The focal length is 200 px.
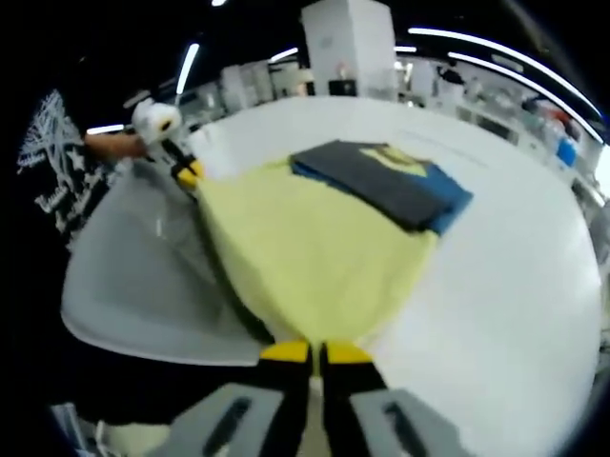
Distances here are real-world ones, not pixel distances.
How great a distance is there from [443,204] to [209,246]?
0.326 meters

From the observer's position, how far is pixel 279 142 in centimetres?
49.9

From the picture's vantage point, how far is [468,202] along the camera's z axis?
9.15 inches

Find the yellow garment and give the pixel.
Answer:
(305,252)

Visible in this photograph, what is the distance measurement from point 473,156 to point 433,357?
51.2 centimetres

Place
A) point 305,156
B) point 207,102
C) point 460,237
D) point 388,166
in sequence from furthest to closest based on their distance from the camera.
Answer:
point 207,102, point 305,156, point 388,166, point 460,237

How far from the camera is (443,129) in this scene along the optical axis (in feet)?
1.692

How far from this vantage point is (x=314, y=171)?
1.071 feet

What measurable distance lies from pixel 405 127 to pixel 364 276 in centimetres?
59.4

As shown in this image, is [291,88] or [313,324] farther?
[291,88]

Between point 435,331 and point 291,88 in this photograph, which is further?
point 291,88

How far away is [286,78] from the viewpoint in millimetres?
4382

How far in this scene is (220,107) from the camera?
168.30 inches

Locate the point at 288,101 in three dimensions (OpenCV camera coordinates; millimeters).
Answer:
(-203, -1236, 1356)

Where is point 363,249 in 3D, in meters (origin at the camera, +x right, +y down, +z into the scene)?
(0.051, 0.003, 0.195)

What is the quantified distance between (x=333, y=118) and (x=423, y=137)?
354 millimetres

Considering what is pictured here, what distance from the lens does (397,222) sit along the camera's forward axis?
0.712ft

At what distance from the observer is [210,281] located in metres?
0.209
